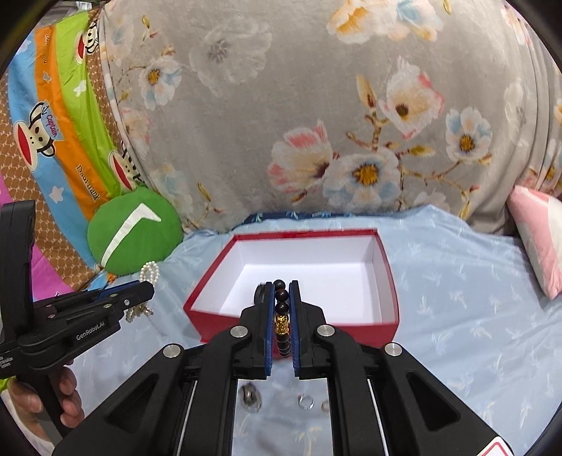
Which object, point column 198, row 118 or point column 398, row 318, has more distance to the camera? -> Point column 198, row 118
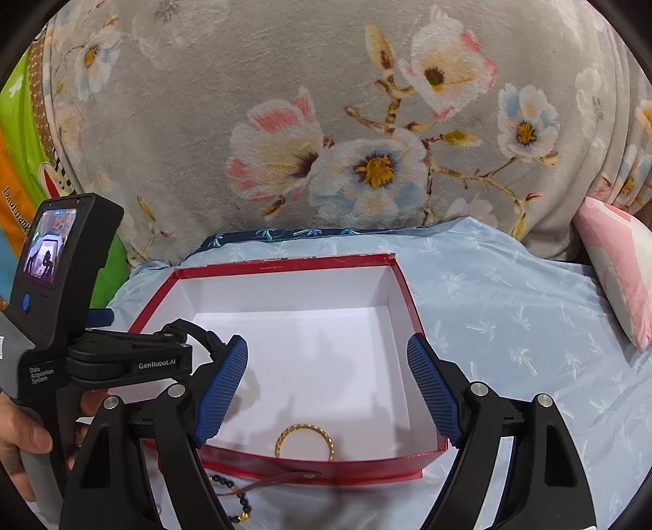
Which object, point column 517, row 279 or point column 260, row 229, has more distance to the camera? -> Point column 260, row 229
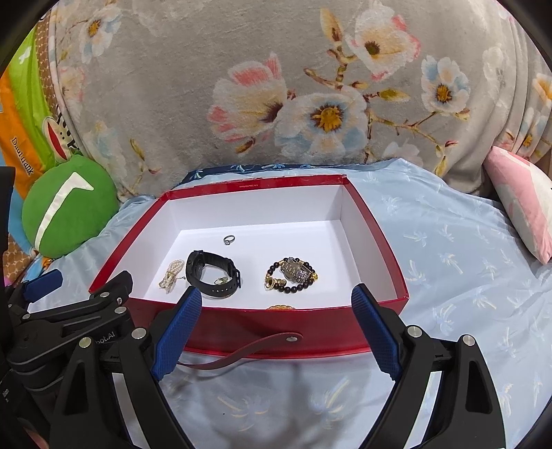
Which object, point column 206, row 96 or point column 318, row 55, has more distance to the camera? -> Point column 206, row 96
